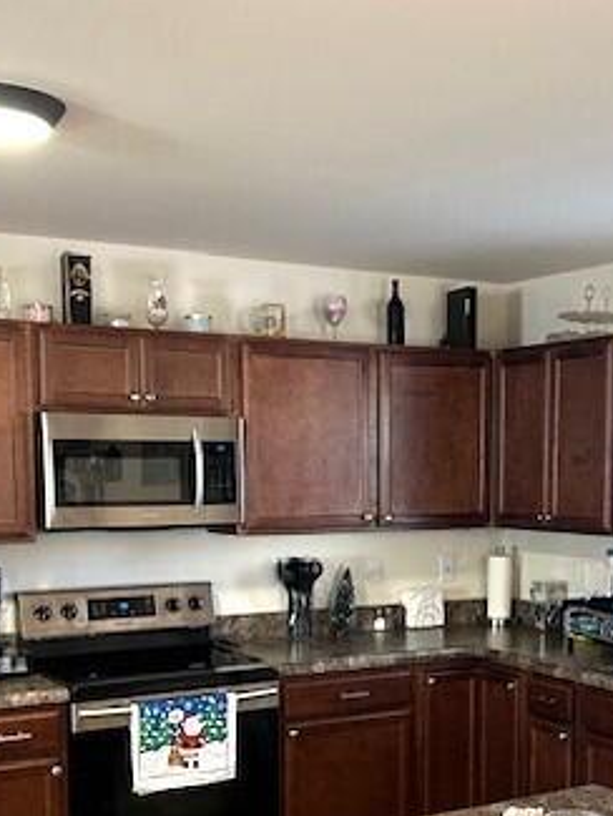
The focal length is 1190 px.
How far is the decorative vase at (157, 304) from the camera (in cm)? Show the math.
Edge pixels: (157, 279), (157, 328)
True size: about 18.2 cm
Size in the image = 328 - 279 = 49 px
Distance = focal length * true size / size in the image = 1190 * 18.2 / 49 = 442.0 cm
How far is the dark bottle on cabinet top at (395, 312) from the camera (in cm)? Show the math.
Edge pixels: (395, 279), (395, 345)
True size: about 28.4 cm
Size in the image = 345 - 279 = 66 px
Distance = focal length * true size / size in the image = 1190 * 28.4 / 66 = 512.1 cm
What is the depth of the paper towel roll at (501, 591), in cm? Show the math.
Edge pixels: (499, 554), (499, 627)
True size: about 32.6 cm
Size in the image = 627 - 554 = 73 px
Distance = focal length * true size / size in the image = 1190 * 32.6 / 73 = 531.4 cm
